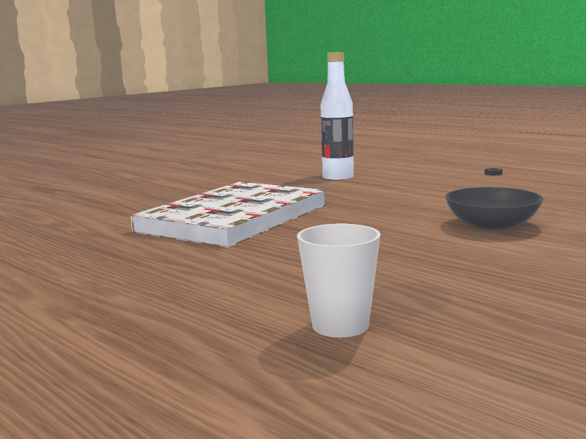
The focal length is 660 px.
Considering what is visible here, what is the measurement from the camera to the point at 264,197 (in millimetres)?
992

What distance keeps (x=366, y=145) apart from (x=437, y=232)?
2.590ft

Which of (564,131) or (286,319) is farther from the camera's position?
(564,131)

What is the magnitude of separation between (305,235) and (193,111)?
2.263 meters

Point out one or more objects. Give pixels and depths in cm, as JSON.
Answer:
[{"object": "book", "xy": [228, 213], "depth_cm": 90.7}, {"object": "bottle", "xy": [337, 123], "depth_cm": 120.7}, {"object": "cup", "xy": [339, 276], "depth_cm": 54.3}, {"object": "bowl", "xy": [494, 199], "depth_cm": 93.4}]

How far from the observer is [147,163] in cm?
149.9

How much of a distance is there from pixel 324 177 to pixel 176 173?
0.319 meters

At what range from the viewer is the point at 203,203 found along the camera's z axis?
3.181 feet

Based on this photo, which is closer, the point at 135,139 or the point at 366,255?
the point at 366,255

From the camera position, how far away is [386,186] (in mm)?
1159

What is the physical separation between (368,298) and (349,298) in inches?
0.81

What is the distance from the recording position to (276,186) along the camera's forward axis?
1.067 metres

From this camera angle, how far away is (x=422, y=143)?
1641mm

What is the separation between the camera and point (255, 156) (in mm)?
1541

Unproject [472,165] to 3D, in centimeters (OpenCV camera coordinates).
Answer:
(35.9, -10.8, 131.7)

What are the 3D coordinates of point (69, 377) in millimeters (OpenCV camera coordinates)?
(-174, 123, 514)

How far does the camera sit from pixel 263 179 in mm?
1261

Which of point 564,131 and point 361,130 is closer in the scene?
point 564,131
